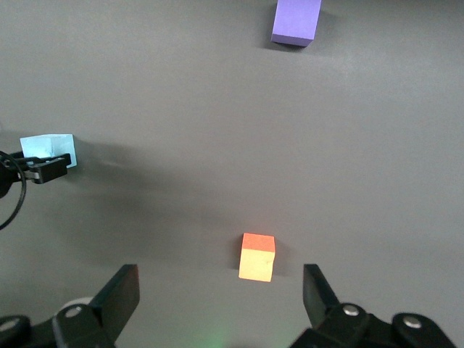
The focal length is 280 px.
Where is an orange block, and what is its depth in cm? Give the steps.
Location: (258, 246)
Opposite edges: (254, 279), (260, 234)
Apparent size = √((260 − 254)² + (279 − 234)²) = 45 px
Physical size ≈ 8.3 cm
Distance from the camera = focal length × physical size / apparent size = 280 × 8.3 / 45 = 51.6 cm
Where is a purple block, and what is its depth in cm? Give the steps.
Location: (295, 22)
Opposite edges: (274, 17), (316, 24)
Apparent size = √((316 − 274)² + (24 − 17)²) = 43 px
Physical size ≈ 6.1 cm
Distance from the camera = focal length × physical size / apparent size = 280 × 6.1 / 43 = 39.7 cm
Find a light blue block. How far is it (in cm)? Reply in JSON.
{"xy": [48, 145], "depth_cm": 48.3}
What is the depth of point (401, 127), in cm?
48.4
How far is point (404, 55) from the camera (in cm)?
45.5
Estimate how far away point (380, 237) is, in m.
0.54
